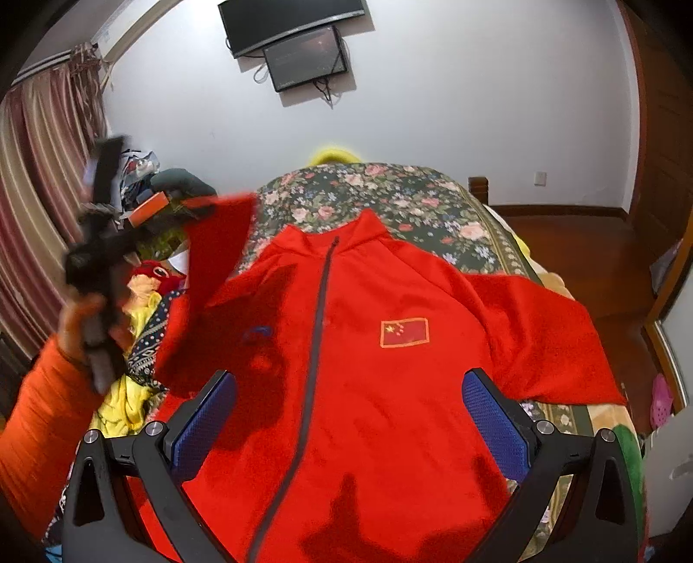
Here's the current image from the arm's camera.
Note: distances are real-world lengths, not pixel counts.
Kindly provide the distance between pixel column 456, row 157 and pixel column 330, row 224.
1170 mm
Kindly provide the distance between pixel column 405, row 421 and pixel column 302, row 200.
615 mm
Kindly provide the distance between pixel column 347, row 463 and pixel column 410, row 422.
75 mm
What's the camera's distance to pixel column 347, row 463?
214 mm
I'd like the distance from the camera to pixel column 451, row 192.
635 mm
